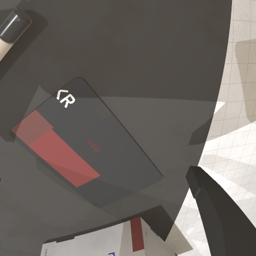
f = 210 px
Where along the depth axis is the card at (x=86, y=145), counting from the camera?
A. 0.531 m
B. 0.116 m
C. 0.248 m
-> B
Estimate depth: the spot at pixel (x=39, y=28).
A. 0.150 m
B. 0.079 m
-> B
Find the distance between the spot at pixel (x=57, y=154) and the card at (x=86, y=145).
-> 0.018 m
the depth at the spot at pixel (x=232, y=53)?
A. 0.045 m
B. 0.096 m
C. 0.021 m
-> B
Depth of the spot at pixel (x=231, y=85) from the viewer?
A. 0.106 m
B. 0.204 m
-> A
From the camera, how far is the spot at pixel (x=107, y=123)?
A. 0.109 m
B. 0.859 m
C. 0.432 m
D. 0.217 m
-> A
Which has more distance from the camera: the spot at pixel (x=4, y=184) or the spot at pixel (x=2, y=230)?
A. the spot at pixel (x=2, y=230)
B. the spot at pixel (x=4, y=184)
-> A
